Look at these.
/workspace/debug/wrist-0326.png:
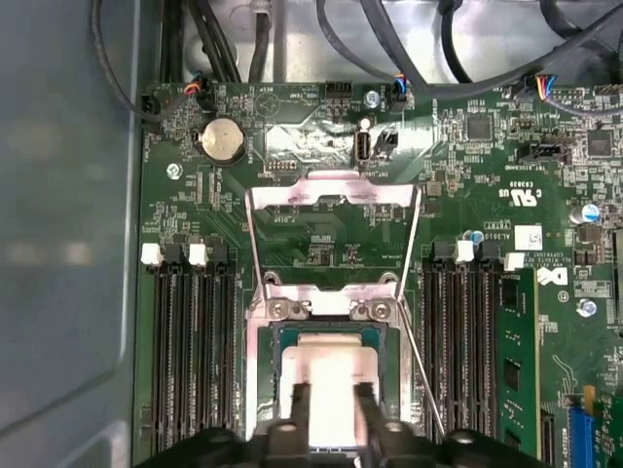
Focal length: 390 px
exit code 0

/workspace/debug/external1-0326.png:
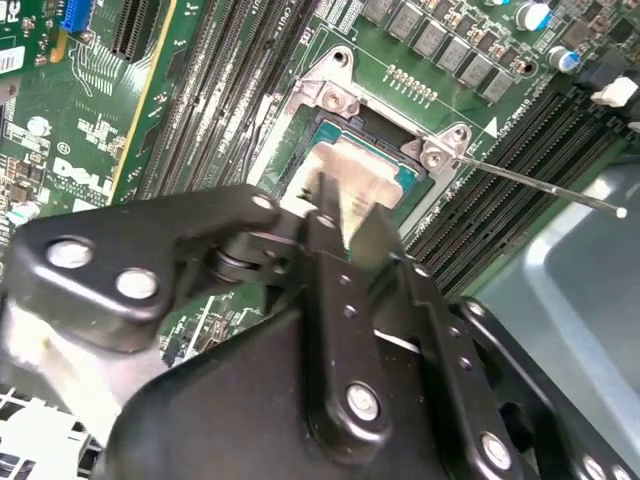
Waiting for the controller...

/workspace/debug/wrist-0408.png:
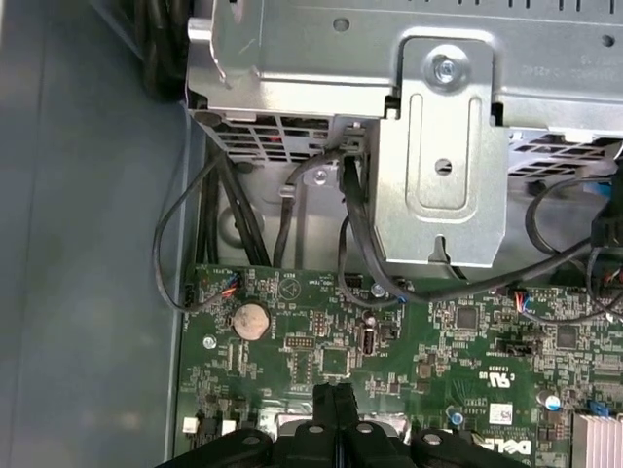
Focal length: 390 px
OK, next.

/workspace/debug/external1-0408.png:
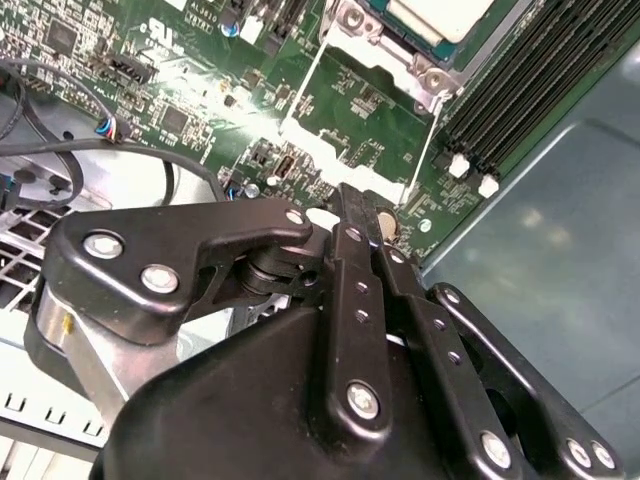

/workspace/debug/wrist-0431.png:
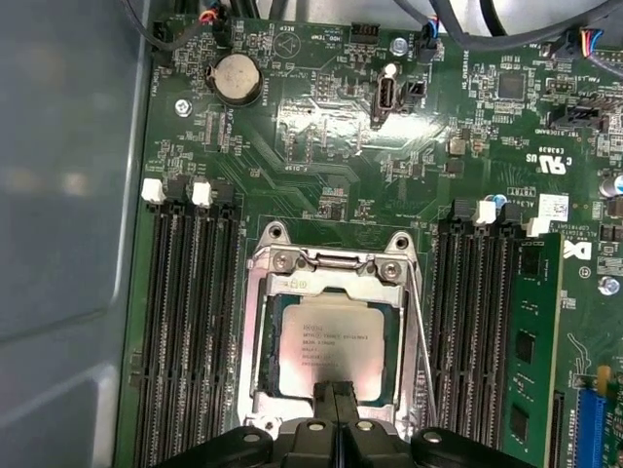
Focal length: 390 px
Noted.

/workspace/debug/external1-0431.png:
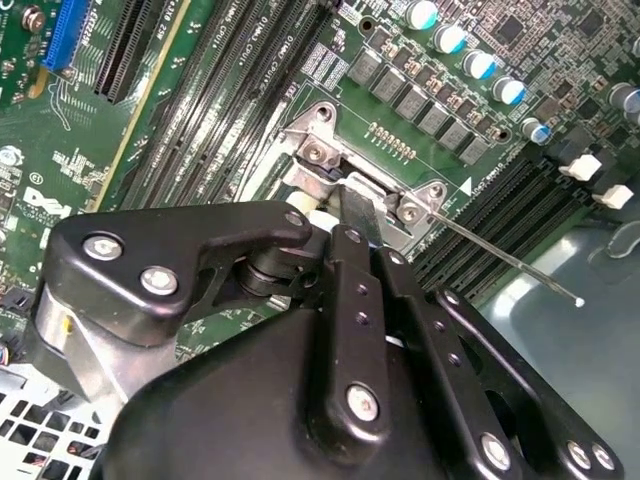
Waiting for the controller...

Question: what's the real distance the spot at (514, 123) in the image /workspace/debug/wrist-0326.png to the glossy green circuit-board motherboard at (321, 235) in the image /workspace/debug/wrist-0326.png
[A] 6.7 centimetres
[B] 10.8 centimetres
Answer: [B] 10.8 centimetres

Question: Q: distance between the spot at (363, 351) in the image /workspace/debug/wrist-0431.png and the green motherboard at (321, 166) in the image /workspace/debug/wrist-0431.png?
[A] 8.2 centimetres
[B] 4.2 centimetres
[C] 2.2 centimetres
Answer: [A] 8.2 centimetres

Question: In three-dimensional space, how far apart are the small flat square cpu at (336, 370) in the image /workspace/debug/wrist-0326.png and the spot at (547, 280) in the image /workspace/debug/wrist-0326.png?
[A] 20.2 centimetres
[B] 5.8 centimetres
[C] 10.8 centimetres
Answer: [C] 10.8 centimetres

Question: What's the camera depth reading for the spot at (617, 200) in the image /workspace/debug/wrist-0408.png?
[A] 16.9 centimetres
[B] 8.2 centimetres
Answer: [A] 16.9 centimetres

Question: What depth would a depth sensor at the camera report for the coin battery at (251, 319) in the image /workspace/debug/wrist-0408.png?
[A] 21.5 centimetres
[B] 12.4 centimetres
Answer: [A] 21.5 centimetres

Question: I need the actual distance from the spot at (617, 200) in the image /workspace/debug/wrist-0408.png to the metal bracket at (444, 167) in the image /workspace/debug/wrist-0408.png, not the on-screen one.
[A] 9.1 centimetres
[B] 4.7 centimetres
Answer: [A] 9.1 centimetres

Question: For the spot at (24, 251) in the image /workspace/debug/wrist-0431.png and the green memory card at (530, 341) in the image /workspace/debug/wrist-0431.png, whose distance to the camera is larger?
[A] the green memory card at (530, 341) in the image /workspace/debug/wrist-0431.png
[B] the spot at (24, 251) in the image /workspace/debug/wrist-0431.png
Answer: [A] the green memory card at (530, 341) in the image /workspace/debug/wrist-0431.png

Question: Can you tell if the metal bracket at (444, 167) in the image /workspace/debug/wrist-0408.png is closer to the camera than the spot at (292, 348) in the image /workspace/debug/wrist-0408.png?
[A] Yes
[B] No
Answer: [A] Yes

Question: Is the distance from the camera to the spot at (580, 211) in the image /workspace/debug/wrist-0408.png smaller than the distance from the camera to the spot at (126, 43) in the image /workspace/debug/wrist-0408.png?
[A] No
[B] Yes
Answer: [A] No

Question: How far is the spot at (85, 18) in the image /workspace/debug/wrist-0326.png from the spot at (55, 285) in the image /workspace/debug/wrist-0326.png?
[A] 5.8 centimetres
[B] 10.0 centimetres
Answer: [B] 10.0 centimetres

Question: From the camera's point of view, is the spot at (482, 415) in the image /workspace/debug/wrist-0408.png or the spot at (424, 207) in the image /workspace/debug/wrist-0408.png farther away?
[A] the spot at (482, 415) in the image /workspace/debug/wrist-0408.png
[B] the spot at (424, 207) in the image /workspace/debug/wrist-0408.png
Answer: [A] the spot at (482, 415) in the image /workspace/debug/wrist-0408.png

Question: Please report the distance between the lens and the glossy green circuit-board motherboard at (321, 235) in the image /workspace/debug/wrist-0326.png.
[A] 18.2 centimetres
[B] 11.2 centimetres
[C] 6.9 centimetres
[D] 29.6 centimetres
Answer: [A] 18.2 centimetres

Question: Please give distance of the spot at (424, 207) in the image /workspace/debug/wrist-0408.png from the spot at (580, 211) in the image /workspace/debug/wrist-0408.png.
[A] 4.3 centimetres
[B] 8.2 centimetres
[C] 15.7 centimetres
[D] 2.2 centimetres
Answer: [C] 15.7 centimetres

